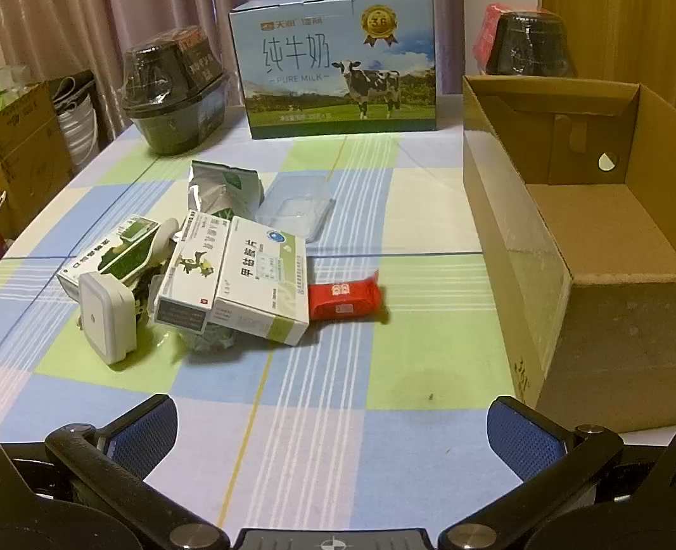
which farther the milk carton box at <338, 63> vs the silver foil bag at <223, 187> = milk carton box
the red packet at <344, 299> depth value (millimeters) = 362
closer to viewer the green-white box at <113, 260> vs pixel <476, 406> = pixel <476, 406>
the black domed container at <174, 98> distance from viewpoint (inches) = 24
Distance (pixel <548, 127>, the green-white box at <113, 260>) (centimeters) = 47
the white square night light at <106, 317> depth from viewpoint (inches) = 13
